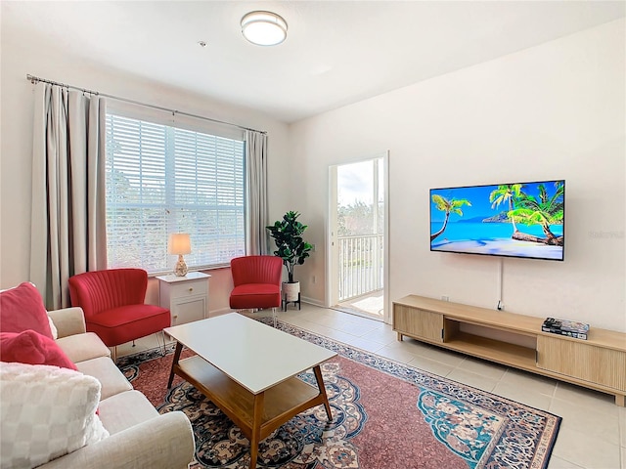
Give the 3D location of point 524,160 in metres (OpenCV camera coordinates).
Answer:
(1.89, -0.66, 2.76)

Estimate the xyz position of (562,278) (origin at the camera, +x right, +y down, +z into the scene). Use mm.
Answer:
(2096, 373, 2594)

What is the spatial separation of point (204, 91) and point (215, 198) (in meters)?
1.28

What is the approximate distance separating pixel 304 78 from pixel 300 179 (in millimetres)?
1698

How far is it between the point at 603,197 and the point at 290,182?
366 centimetres

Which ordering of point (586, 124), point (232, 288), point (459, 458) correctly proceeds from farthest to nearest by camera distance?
1. point (232, 288)
2. point (586, 124)
3. point (459, 458)

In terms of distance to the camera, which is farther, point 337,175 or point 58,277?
point 337,175

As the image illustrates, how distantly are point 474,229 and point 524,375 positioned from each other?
1.27m

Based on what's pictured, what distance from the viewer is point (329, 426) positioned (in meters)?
1.89

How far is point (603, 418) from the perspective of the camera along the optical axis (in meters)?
1.94

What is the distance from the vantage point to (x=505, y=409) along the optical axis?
2041mm

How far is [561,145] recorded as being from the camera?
256 centimetres

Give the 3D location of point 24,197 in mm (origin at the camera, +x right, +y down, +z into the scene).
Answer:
(-2529, -322, 2715)

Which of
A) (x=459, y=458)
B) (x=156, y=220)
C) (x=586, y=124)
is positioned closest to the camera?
(x=459, y=458)

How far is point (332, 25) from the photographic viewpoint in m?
2.34

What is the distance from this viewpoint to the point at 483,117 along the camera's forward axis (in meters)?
2.96

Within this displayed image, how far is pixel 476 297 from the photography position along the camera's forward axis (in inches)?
120

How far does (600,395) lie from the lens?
7.20ft

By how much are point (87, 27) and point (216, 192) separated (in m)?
2.03

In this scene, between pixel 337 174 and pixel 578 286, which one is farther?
pixel 337 174

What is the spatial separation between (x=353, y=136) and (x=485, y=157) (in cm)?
164

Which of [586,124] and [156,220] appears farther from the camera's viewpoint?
[156,220]

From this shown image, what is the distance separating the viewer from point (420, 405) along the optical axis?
6.89ft
